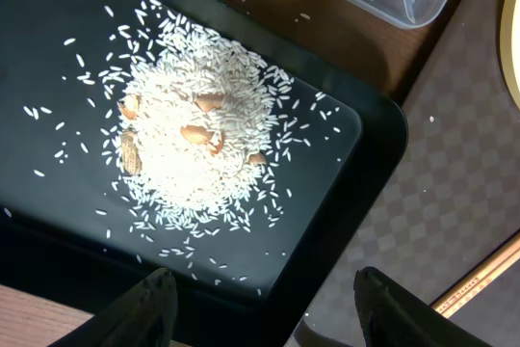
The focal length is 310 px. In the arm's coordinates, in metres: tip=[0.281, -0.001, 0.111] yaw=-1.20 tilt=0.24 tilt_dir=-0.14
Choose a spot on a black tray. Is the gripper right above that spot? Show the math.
Black tray: pixel (52, 261)
Going straight down, the gripper lands at: (242, 182)
Error right in the picture ≈ -0.120 m
Error up in the picture ≈ -0.046 m
Picture right, in the arm's axes = (cos(yaw), sin(yaw)) = (cos(-1.20), sin(-1.20)) = (0.362, -0.932)
Picture up, in the arm's axes = (-sin(yaw), cos(yaw)) = (0.932, 0.362)
Move = error right × picture right + error up × picture up = -0.120 × (0.362, -0.932) + (-0.046) × (0.932, 0.362) = (-0.086, 0.095) m
Goal = tip + move = (0.281, -0.001) + (-0.086, 0.095) = (0.195, 0.094) m
Distance to move = √((-0.086)² + 0.095²) = 0.128 m
Lined up (within 0.02 m)? 0.128 ≥ 0.02, so no
